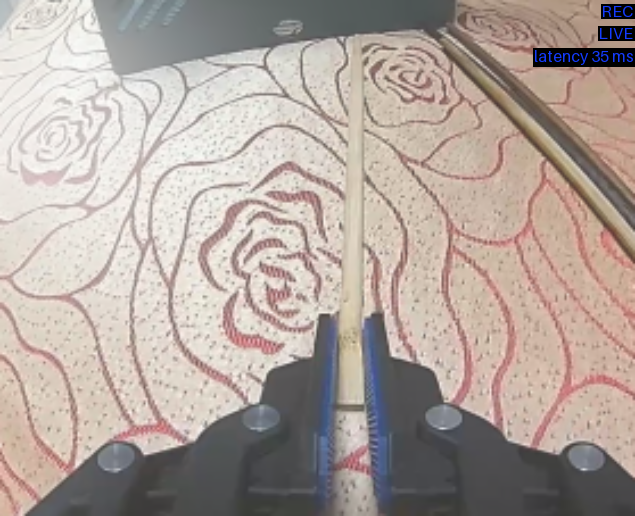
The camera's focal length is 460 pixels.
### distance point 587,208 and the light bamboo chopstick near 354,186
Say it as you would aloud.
Nine centimetres.

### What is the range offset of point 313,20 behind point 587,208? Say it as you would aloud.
Seven centimetres.

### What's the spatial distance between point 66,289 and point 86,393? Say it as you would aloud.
Four centimetres.

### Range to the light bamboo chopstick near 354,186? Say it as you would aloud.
Seventeen centimetres.

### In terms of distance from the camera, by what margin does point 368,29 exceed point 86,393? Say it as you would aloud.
Twelve centimetres.

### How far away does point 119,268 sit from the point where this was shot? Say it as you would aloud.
Fifteen centimetres.

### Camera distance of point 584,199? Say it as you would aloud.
Sixteen centimetres.

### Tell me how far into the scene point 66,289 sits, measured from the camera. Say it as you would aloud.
Fifteen centimetres.

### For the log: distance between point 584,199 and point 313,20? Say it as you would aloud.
Seventeen centimetres.

